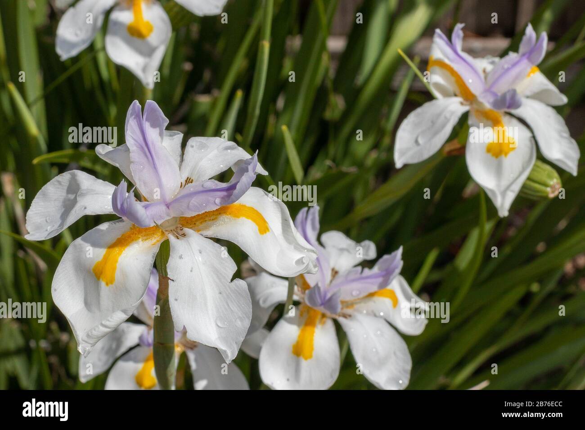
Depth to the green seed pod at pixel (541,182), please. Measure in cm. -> It's roughly 32.1 centimeters from the lens.
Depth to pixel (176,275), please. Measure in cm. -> It's roughly 23.0 centimeters from the lens.
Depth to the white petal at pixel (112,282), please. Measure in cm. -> It's roughly 23.1 centimeters from the lens.
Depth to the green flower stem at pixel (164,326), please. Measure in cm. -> It's roughly 24.8 centimeters from the lens.
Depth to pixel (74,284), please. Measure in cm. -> It's roughly 23.3 centimeters from the lens.
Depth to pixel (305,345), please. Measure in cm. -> It's roughly 28.9 centimeters from the lens.
